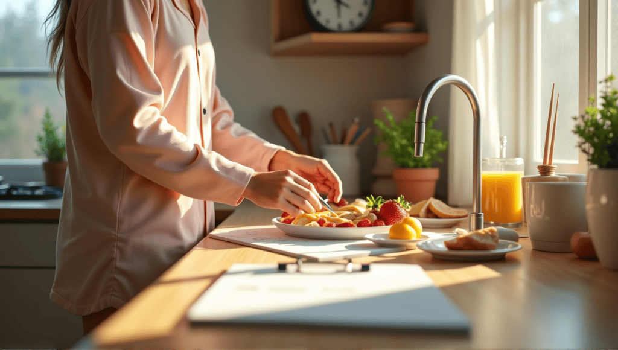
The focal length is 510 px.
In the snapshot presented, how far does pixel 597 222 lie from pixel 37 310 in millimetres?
1729

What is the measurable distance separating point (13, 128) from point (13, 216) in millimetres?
972

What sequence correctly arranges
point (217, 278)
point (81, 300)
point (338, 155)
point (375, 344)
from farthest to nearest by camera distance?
point (338, 155), point (81, 300), point (217, 278), point (375, 344)

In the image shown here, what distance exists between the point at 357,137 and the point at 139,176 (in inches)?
53.4

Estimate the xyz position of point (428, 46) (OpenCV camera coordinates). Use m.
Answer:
(0.49, -0.52, 2.09)

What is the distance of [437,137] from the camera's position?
175cm

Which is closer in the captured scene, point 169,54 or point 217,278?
point 217,278

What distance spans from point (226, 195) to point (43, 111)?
191 cm

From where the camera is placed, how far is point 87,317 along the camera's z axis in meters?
1.05

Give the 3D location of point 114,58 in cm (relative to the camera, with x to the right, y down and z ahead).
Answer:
(-36, -21, 95)

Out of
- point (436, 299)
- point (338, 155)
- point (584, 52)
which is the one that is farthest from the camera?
point (338, 155)

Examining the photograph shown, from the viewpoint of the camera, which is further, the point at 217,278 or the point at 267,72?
the point at 267,72

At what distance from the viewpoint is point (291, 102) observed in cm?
238

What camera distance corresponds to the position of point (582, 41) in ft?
4.28

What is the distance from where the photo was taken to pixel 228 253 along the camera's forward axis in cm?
93

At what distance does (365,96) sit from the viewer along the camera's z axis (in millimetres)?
2395

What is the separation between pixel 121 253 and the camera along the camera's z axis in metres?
1.04

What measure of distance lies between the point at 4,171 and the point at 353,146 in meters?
1.66

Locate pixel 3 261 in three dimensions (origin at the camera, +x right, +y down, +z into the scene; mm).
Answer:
(-1039, 295, 1751)

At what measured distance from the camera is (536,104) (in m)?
1.64

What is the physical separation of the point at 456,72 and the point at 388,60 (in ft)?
2.40

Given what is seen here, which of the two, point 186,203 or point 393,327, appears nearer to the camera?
point 393,327

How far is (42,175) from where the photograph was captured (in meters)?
2.43
